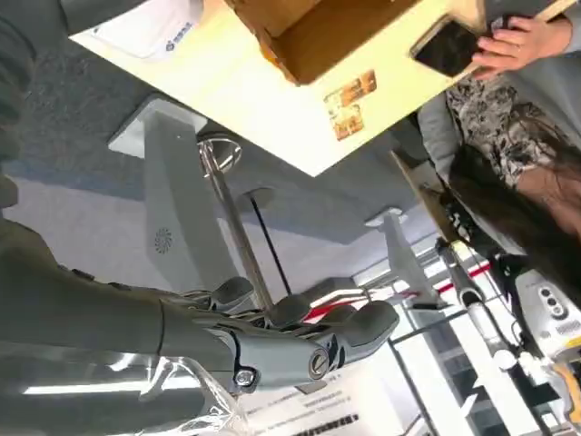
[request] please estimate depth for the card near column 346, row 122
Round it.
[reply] 69 cm.
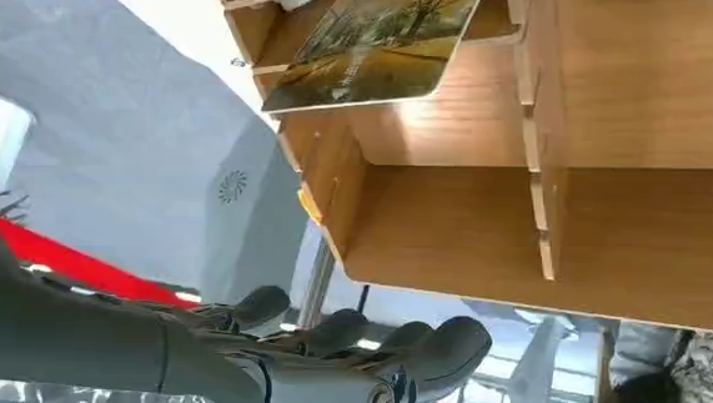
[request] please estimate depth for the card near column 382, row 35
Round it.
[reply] 15 cm.
